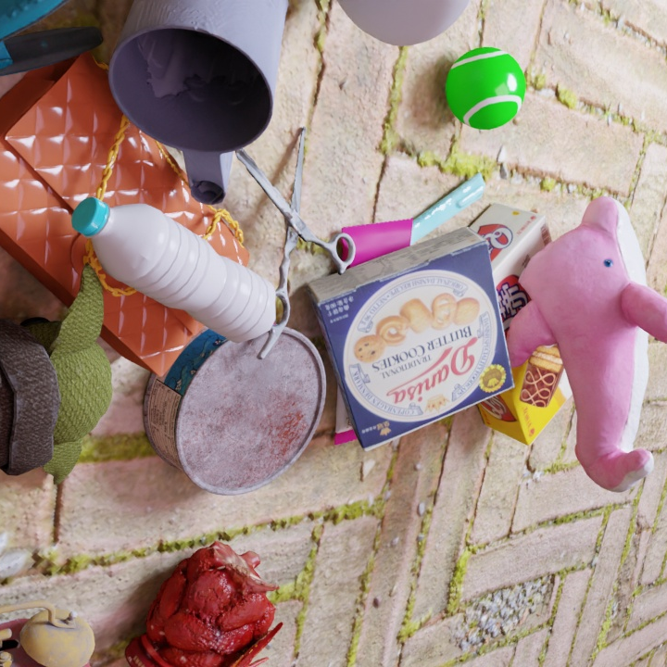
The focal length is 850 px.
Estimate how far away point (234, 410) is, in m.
0.600
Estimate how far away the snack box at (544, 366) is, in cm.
83.7
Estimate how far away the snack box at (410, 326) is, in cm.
69.5
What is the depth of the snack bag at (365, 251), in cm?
71.9
